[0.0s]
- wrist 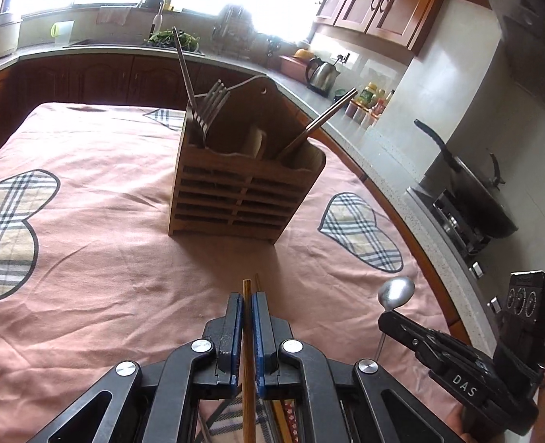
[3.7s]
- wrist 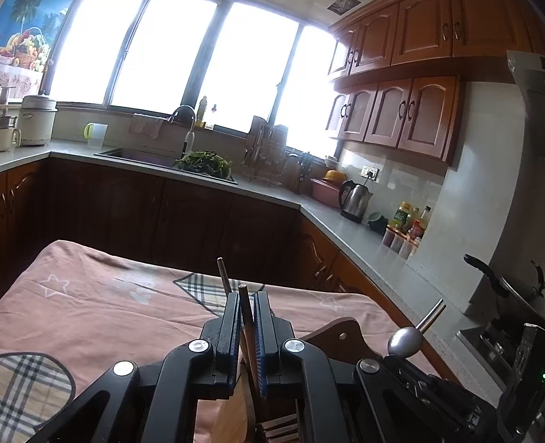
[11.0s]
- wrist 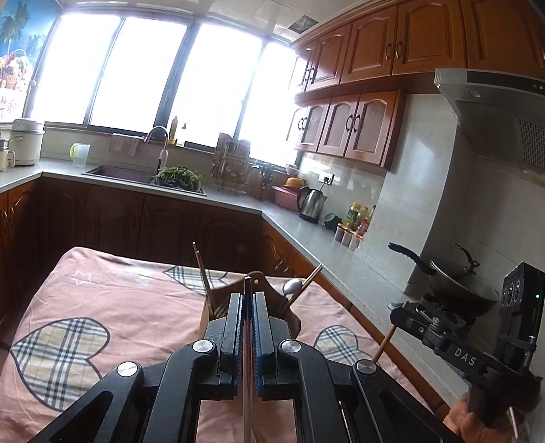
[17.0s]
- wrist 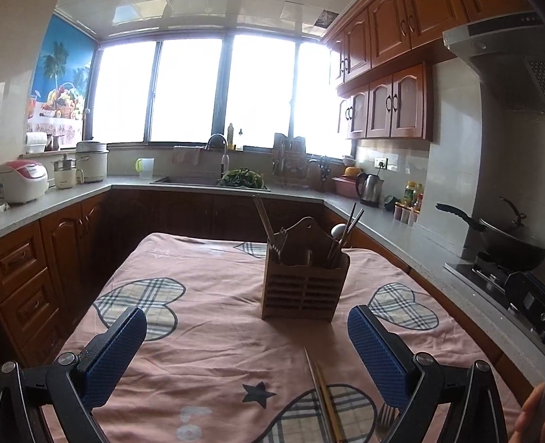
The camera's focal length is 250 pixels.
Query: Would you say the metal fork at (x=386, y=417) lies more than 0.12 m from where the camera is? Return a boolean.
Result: True
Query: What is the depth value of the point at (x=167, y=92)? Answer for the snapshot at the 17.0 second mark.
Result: 1.922 m.
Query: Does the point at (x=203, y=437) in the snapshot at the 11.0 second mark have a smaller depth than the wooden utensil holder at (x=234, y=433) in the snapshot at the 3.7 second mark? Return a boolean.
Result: False
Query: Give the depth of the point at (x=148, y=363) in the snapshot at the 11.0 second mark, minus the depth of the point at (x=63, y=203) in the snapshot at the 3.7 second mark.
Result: -0.647 m.
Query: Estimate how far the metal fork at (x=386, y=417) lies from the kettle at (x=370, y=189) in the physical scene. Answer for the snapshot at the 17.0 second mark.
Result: 1.586 m.
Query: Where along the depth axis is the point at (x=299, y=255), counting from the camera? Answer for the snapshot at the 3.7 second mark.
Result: 1.198 m.
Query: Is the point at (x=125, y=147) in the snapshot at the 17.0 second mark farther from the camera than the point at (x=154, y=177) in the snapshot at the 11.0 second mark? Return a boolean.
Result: True
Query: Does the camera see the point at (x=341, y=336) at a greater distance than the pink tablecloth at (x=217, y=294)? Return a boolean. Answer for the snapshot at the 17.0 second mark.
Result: False
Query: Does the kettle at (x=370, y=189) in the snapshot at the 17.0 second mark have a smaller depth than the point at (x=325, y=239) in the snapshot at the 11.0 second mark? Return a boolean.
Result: False
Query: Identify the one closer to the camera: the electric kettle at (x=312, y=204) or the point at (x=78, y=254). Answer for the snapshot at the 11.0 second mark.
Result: The point at (x=78, y=254).
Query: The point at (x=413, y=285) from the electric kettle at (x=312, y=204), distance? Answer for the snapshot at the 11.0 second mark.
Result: 0.937 m.
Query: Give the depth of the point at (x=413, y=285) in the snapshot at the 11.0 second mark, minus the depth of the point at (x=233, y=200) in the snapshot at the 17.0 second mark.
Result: -0.627 m.
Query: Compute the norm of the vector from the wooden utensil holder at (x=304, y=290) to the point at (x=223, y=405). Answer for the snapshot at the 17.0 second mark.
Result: 0.242 m.
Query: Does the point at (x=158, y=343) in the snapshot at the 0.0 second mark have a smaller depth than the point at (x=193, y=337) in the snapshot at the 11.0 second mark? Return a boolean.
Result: True
